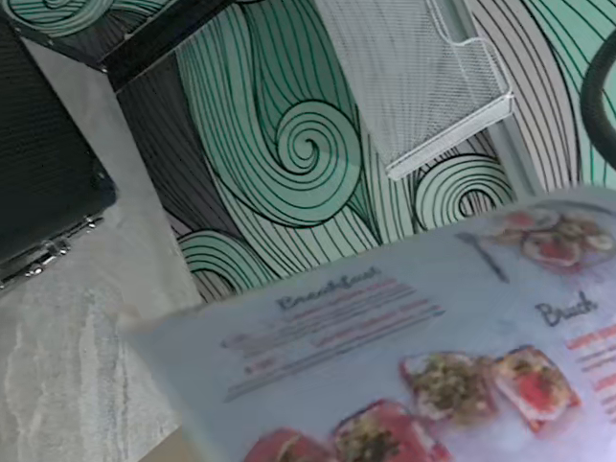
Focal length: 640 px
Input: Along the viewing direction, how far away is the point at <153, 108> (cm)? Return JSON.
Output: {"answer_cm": 90.4}
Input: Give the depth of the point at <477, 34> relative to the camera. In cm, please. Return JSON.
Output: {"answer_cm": 71.6}
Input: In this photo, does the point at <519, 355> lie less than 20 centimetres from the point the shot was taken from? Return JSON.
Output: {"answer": true}
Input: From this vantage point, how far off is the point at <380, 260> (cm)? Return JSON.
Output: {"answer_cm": 12.5}
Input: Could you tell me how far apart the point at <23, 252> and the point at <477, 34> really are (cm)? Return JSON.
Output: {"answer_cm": 49.3}
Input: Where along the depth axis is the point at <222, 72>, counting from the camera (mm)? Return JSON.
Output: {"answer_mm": 873}
